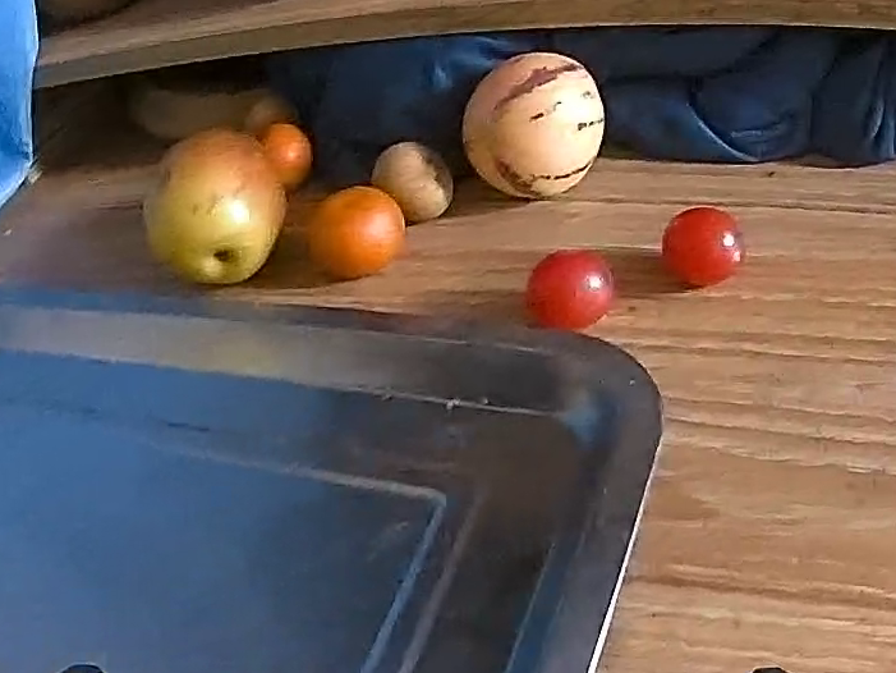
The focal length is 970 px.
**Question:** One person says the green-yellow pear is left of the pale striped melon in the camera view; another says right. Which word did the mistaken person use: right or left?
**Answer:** right

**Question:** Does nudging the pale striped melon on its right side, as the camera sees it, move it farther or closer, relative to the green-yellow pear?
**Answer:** closer

